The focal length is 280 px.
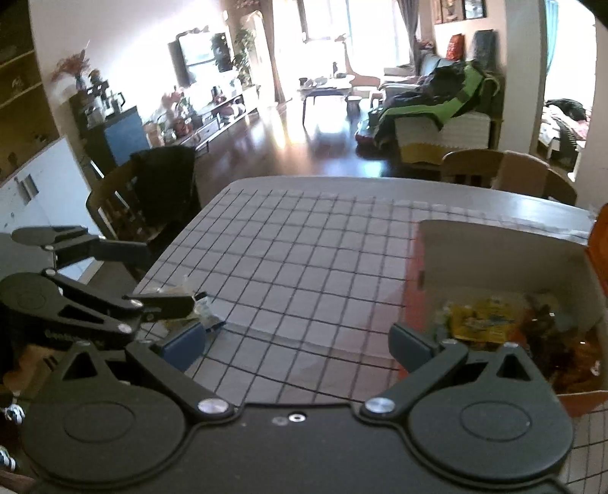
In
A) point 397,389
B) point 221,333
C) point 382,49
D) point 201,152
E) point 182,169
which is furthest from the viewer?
point 382,49

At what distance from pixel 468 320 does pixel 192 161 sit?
118.6cm

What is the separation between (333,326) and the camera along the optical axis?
35.8 centimetres

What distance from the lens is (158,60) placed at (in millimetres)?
2220

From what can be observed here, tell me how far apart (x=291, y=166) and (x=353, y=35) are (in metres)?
3.02

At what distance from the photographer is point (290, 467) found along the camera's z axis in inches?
1.58

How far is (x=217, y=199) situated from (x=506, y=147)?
2101 mm

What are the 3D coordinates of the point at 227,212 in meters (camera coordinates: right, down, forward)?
(-0.152, -0.099, 0.589)

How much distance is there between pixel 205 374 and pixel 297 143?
2972 millimetres

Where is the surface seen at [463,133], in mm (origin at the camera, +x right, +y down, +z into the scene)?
(1090, -829, 1506)

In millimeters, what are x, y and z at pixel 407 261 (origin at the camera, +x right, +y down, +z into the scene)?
(170, 4, 418)

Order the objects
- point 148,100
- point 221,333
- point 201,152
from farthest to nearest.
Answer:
point 201,152 > point 148,100 > point 221,333

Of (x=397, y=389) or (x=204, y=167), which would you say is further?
(x=204, y=167)

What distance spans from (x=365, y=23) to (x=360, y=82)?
1.09 metres

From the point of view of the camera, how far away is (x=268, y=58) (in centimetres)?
377.1

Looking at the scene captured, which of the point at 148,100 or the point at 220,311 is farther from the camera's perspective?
the point at 148,100

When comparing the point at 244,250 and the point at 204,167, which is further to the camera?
the point at 204,167

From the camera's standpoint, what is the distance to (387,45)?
3.39m

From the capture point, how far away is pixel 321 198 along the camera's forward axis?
0.57 metres

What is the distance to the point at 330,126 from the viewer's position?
3.20m

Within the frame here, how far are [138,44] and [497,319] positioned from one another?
10.910ft

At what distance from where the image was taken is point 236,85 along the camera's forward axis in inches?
145.16

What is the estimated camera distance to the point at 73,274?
4.956 feet
